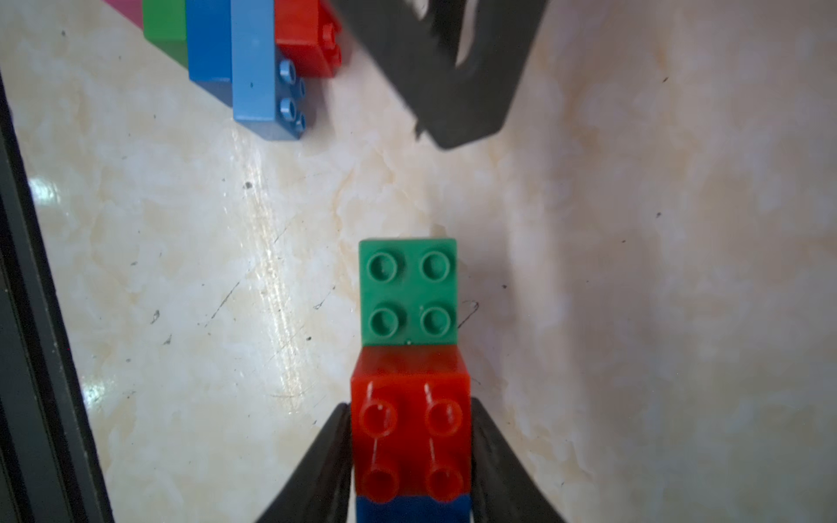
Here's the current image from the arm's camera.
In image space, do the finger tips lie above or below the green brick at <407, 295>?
below
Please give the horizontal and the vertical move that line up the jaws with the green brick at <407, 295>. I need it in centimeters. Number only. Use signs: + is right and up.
-0.1, 3.1
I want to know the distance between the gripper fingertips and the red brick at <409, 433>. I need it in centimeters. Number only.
1.1
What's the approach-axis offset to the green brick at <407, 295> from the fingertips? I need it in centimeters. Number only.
2.2
